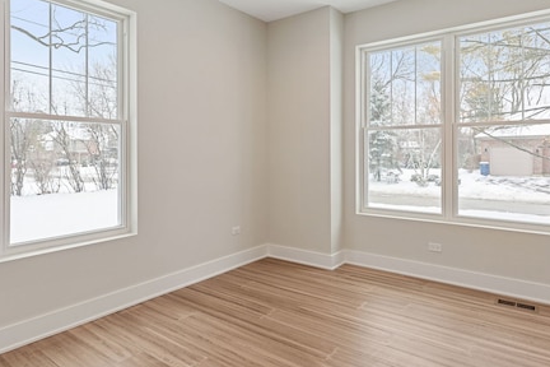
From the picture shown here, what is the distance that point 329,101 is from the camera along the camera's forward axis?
13.4 ft

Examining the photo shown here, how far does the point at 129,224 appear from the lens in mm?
3333

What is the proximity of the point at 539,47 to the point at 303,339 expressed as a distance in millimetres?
3192

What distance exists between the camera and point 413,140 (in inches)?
157

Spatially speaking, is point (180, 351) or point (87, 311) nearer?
point (180, 351)

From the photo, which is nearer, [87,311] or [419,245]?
[87,311]

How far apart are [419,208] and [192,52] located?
112 inches

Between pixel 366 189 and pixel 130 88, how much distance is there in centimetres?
271

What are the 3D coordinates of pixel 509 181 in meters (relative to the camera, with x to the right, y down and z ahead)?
(2.17, -0.02, 3.46)

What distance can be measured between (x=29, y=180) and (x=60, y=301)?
2.96 ft

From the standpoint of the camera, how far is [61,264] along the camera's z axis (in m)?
2.82

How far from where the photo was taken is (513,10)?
3217 millimetres

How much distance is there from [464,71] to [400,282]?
2166mm

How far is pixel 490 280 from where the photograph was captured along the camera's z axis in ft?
11.4

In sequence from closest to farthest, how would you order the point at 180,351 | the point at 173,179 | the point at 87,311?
the point at 180,351 < the point at 87,311 < the point at 173,179

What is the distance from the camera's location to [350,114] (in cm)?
429

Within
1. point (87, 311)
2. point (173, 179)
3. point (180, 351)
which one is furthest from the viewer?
point (173, 179)

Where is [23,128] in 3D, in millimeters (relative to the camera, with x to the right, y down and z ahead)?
(-1784, -399, 2677)

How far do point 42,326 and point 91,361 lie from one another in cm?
57

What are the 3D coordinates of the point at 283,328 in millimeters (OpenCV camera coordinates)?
(62, 1049, 2825)

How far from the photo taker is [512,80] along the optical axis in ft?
11.1

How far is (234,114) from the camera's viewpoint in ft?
13.8

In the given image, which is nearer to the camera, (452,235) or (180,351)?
(180,351)
